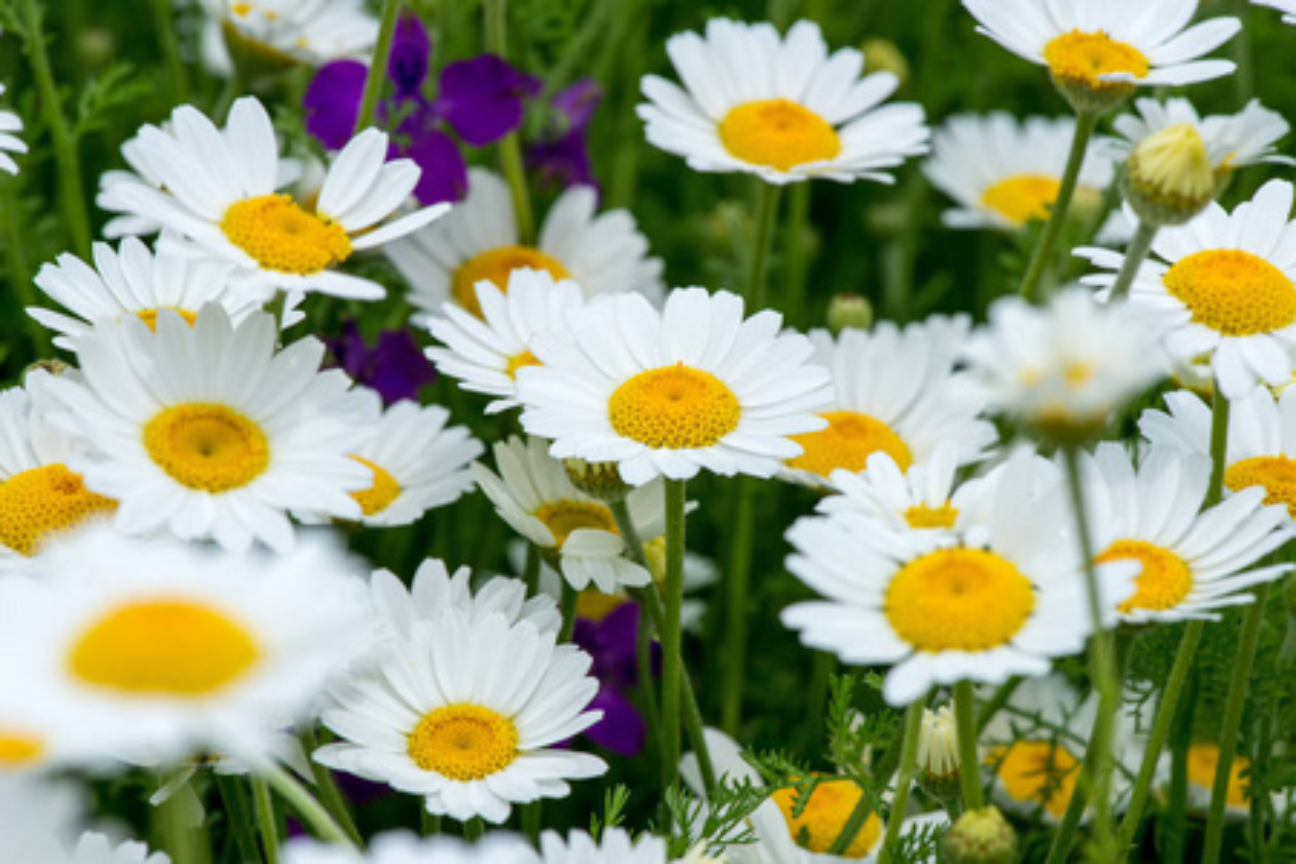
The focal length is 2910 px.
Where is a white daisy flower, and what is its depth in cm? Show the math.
Location: (951, 591)
Edge pixels: (784, 612), (1133, 574)
Size in the image = √((1133 - 784)² + (612 - 574)²) = 351 px
Physical size ≈ 3.7 cm
Distance from the camera = focal length · physical size / size in the image = 2910 · 3.7 / 351 = 30.7 cm
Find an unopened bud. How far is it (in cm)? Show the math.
Location: (1170, 177)
Edge pixels: (1153, 223), (1188, 125)
Size in the image = √((1188 - 1153)² + (223 - 125)²) = 104 px
Physical size ≈ 1.2 cm
Distance from the camera = focal length · physical size / size in the image = 2910 · 1.2 / 104 = 33.6 cm
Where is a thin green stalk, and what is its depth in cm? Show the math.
Location: (1058, 208)
Edge pixels: (1029, 298), (1090, 113)
Size in the image = √((1090 - 1029)² + (298 - 113)²) = 195 px
Physical size ≈ 2.5 cm
Distance from the camera = focal length · physical size / size in the image = 2910 · 2.5 / 195 = 37.3 cm
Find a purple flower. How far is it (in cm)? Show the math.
Location: (384, 364)
Edge pixels: (326, 341), (430, 381)
Size in the image = √((430 - 326)² + (381 - 341)²) = 111 px
Physical size ≈ 1.7 cm
Distance from the camera = focal length · physical size / size in the image = 2910 · 1.7 / 111 = 44.6 cm
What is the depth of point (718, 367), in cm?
36.8
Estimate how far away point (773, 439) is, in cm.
35.1
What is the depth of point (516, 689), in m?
0.346
